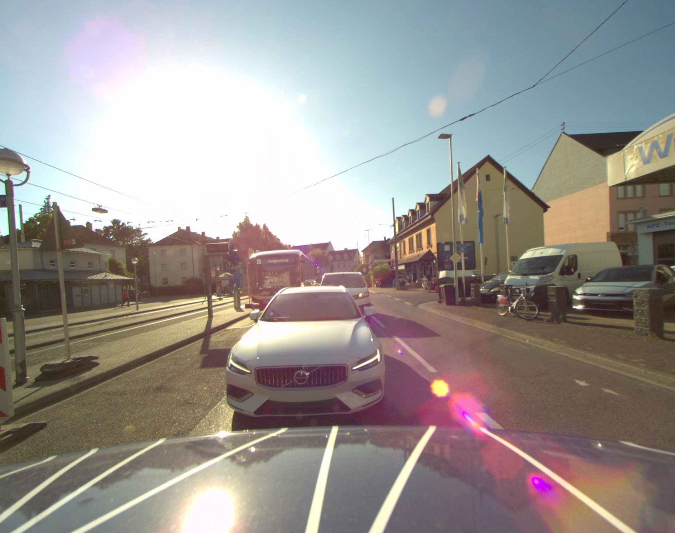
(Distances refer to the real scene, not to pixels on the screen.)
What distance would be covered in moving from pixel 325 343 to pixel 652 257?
22498 millimetres

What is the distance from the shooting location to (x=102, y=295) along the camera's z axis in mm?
28392

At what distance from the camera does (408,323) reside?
10.6 metres

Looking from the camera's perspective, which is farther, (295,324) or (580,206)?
(580,206)

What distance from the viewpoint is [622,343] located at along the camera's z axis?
6122 mm

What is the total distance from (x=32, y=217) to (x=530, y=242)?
67.6m

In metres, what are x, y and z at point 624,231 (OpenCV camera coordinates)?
(29.12, -3.48, 29.72)

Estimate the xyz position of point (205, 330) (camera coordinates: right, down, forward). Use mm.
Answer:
(-4656, 2252, 9962)

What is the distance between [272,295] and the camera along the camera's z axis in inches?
548

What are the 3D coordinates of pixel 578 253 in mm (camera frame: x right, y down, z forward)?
(9049, -463, 10945)

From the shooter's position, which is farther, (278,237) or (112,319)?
(278,237)

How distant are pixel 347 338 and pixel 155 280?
66.5 meters

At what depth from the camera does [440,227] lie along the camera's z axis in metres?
29.1

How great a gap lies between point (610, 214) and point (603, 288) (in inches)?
1144

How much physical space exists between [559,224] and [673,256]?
23.2 meters

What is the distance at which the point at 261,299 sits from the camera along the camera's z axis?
13.8 metres

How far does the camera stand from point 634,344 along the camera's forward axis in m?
5.94

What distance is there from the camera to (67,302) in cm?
2496

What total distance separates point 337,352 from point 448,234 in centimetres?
2854

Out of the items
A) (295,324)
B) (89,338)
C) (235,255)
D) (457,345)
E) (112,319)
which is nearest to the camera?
(295,324)

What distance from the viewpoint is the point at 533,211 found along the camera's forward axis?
29616mm

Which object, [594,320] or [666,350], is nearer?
[666,350]

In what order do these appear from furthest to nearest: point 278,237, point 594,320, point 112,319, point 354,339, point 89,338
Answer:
point 278,237 > point 112,319 > point 89,338 > point 594,320 > point 354,339
